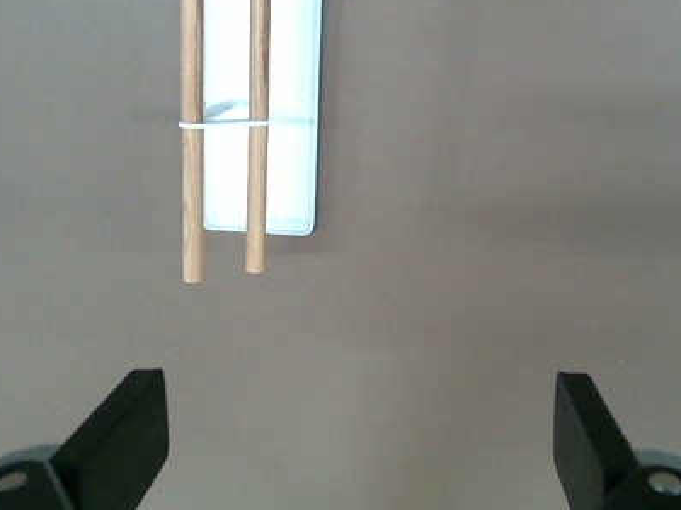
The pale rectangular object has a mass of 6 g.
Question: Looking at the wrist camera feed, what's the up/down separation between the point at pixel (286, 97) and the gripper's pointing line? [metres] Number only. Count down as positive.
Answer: -0.083

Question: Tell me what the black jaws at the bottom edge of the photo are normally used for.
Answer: They are used to grasp and hold objects.

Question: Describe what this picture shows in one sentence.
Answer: Two light wooden rods joined by a thin white band lie over a pale, glossy rectangular object on a plain grey-brown surface, with two black gripper fingers at the bottom corners.

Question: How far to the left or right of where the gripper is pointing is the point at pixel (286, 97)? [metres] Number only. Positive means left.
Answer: 0.092

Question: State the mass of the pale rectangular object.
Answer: 6 g

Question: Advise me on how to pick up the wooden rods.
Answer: Grip them gently across their sides and avoid pulling on the thin white band.

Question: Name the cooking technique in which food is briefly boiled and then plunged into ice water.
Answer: Blanching

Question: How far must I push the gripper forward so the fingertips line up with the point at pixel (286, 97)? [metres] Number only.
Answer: 0.425

